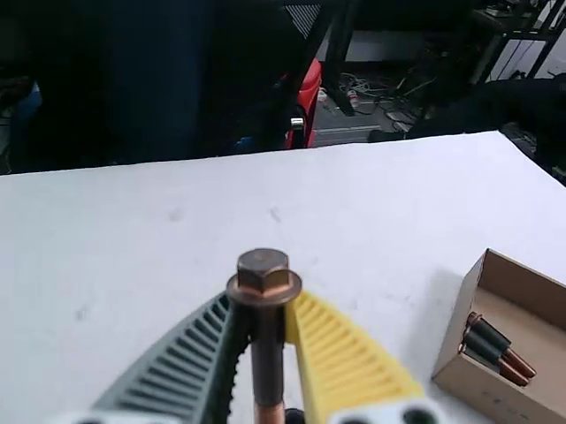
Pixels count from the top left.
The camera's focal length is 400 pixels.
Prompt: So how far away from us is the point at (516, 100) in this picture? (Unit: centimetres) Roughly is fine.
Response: 145 cm

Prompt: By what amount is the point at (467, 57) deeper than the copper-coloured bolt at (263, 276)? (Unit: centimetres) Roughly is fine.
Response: 188 cm

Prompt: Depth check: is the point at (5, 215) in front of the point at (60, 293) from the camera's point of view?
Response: no

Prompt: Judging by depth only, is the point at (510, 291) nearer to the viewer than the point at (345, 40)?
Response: yes

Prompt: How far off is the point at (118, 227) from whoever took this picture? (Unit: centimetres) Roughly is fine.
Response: 45 cm

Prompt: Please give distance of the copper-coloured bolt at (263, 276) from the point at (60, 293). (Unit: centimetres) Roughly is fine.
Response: 35 cm

